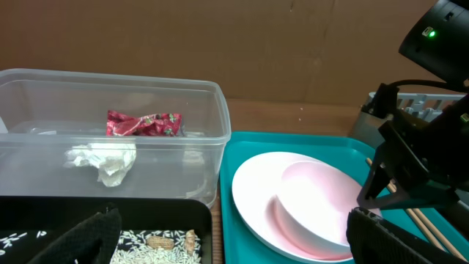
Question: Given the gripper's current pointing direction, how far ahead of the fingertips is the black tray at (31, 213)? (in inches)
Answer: 4.2 in

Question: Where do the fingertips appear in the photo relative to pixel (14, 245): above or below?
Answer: Above

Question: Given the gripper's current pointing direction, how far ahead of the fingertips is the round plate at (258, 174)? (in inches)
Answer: 8.5 in

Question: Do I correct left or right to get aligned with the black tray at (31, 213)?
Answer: Left

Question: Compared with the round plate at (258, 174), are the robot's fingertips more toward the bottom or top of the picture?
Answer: Bottom

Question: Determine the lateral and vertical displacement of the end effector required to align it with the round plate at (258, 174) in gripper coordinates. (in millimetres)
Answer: Right 35 mm, down 137 mm

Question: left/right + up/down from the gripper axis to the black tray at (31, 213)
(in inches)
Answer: Left 8.1 in, down 4.2 in

